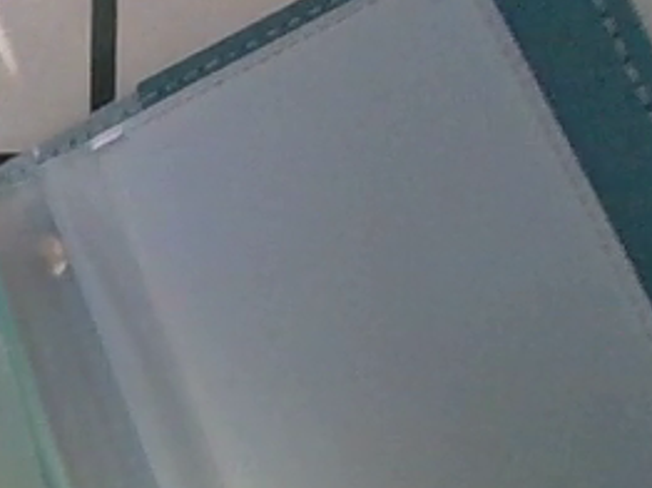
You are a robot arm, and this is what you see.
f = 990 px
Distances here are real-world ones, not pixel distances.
Next, the distance between the spot at pixel (36, 367) and the spot at pixel (372, 422).

~0.047 meters

depth of the spot at pixel (284, 185)

~0.129 meters

What depth does the camera see the spot at pixel (177, 476) at?

~0.130 meters

how far away is the spot at pixel (474, 158) from the camera in this shot

~0.125 meters

distance from camera to the spot at pixel (36, 367)?

~0.135 meters

distance from the spot at pixel (63, 190) to the spot at pixel (284, 185)?

~0.032 meters

Length of the straight line joining the spot at pixel (374, 327) and the spot at pixel (474, 158)?

~0.024 meters

